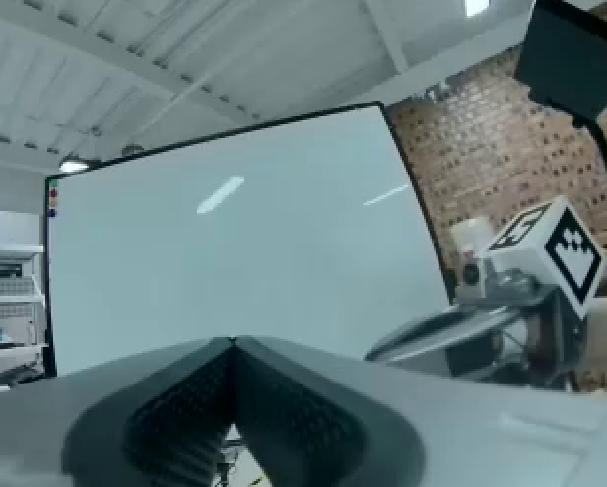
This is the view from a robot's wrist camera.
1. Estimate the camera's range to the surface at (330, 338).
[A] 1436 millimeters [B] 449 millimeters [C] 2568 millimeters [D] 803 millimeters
[D] 803 millimeters
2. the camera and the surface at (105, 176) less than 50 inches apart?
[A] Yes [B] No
[A] Yes
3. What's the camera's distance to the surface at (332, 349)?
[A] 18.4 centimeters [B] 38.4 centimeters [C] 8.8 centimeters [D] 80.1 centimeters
[D] 80.1 centimeters
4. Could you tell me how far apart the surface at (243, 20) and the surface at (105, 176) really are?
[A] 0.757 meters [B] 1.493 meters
[B] 1.493 meters
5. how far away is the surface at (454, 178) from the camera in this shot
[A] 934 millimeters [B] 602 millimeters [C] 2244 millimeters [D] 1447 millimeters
[C] 2244 millimeters
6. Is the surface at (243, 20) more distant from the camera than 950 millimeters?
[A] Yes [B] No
[A] Yes
